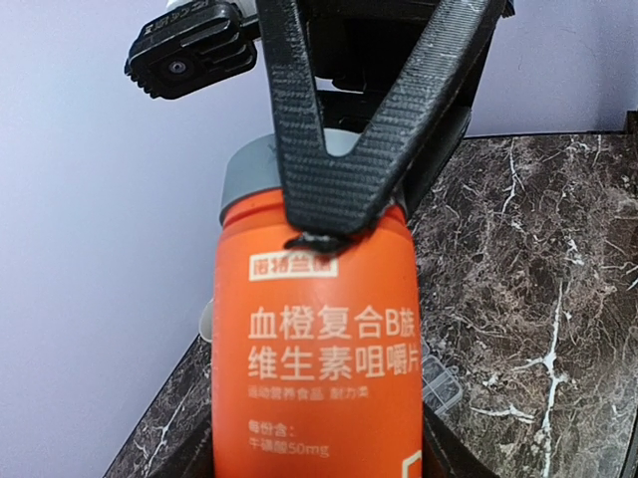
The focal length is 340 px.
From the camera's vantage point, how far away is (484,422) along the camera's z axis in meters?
0.287

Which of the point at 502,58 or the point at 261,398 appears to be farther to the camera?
the point at 502,58

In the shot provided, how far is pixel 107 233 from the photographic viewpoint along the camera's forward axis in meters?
0.550

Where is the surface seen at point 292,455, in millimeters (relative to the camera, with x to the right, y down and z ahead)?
(-4, 44, 61)

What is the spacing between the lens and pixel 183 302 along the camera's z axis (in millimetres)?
665

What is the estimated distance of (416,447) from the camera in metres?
0.068

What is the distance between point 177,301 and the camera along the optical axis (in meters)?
0.656

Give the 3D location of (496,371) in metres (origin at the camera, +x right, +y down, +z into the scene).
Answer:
(0.203, 0.143, 0.317)

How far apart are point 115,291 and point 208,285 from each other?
204 millimetres

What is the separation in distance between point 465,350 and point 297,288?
1.181ft

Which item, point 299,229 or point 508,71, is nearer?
point 299,229

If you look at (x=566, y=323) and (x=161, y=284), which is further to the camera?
(x=161, y=284)

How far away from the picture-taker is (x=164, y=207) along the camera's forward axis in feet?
2.054

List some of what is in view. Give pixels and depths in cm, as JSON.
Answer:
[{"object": "orange bottle", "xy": [314, 358], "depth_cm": 6.6}]

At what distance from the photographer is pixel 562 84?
0.466m

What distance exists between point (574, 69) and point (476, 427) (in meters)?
0.599

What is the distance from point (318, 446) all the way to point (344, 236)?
0.044 metres

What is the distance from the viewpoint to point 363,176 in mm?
68
